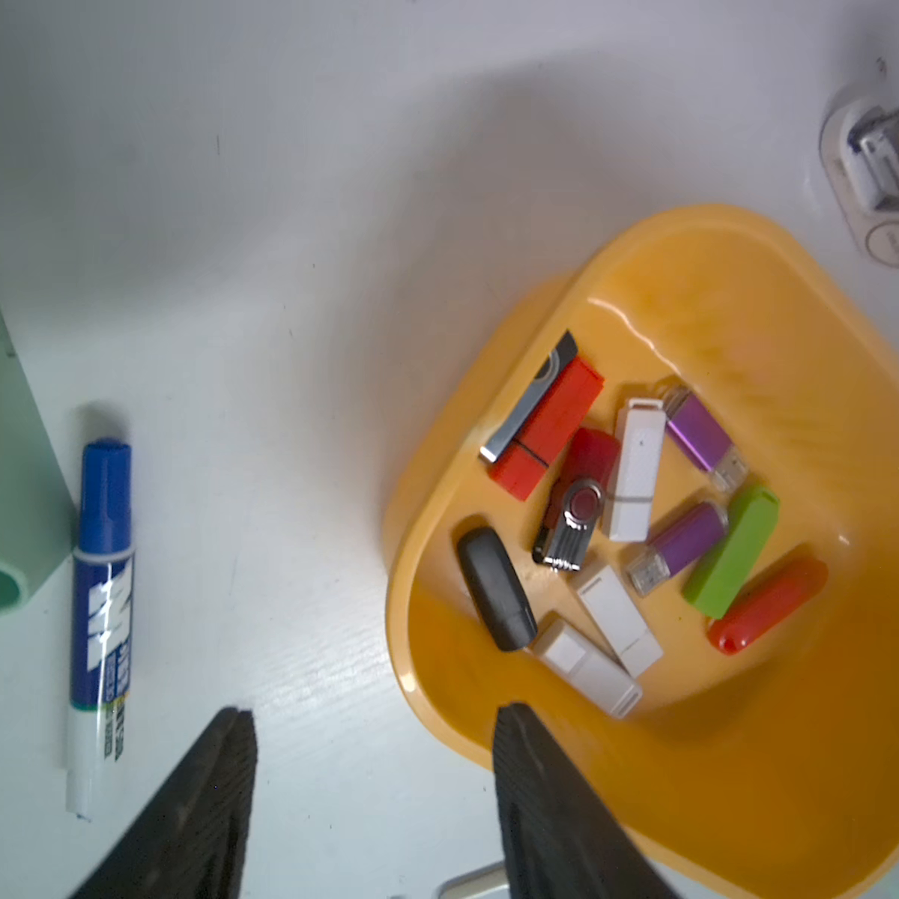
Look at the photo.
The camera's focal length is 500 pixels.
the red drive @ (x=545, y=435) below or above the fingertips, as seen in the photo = above
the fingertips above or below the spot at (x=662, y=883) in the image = above
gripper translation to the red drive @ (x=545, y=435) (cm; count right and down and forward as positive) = [6, 0, 11]
